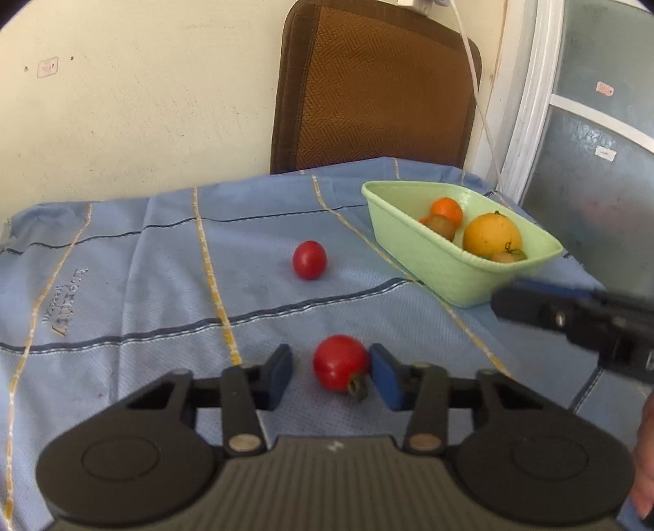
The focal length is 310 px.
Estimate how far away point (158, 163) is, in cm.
33.3
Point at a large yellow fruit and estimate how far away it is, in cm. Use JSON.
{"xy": [493, 235], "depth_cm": 24.9}
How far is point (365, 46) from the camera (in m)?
0.324
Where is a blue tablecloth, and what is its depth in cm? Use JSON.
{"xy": [143, 286], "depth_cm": 20.0}
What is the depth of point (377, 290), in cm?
23.4
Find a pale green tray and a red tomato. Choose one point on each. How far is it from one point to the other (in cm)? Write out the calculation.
Pale green tray: at (442, 270), depth ≈ 21.9 cm
Red tomato: at (340, 362), depth ≈ 14.7 cm
Gap in the image plane ≈ 9.1 cm
Depth gap = 21.9 − 14.7 = 7.2 cm
Distance = √(gap in the image plane² + depth gap²) = √(9.1² + 7.2²) = 11.6 cm
